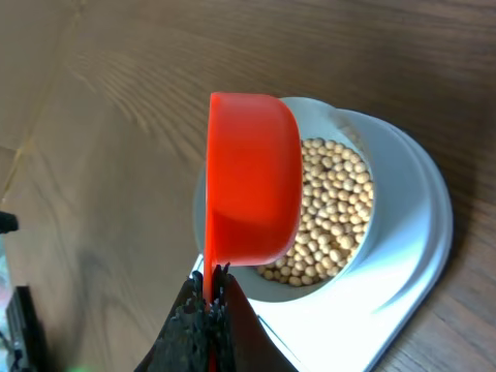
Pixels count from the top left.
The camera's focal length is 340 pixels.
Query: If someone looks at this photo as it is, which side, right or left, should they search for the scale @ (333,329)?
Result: Right
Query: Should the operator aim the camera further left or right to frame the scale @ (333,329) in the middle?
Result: Right
